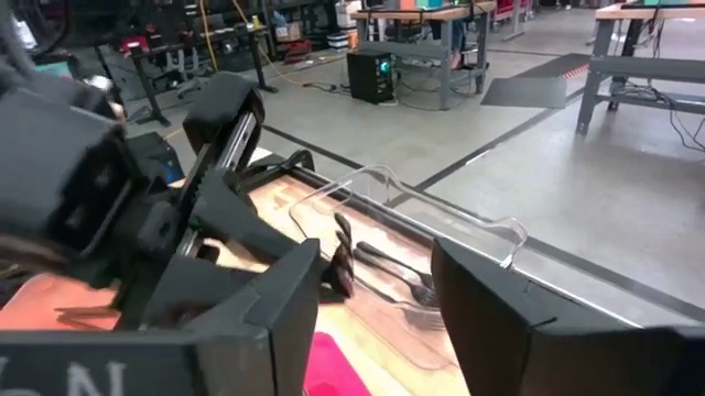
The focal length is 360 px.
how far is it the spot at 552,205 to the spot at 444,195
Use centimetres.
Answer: 58.2 cm
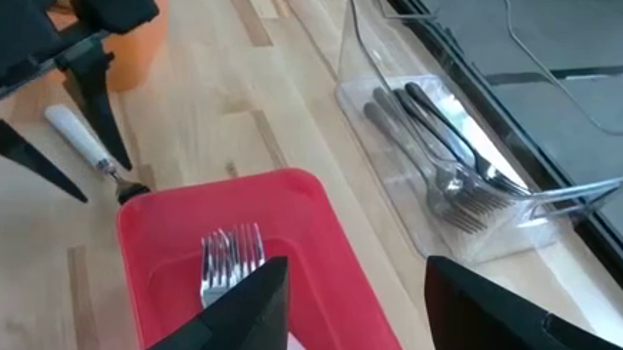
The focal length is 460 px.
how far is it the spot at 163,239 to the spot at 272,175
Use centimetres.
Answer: 8.6 cm
